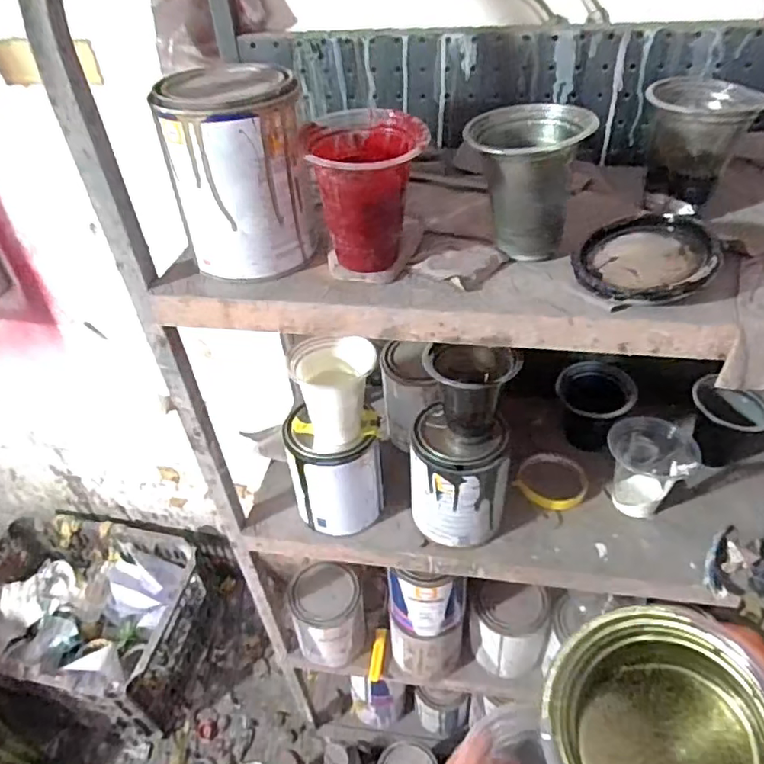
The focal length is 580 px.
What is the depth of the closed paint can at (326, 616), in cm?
87.2
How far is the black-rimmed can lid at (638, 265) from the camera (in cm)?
41.9
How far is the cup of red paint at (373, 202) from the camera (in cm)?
42.5
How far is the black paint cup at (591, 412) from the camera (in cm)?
72.6
